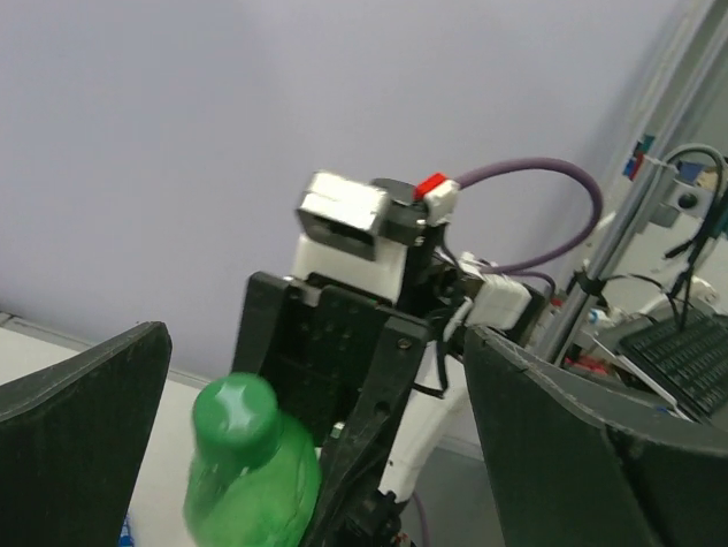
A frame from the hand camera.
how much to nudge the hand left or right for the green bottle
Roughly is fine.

left by 22 millimeters

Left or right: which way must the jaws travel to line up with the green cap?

left

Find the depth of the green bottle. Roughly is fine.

about 177 millimeters

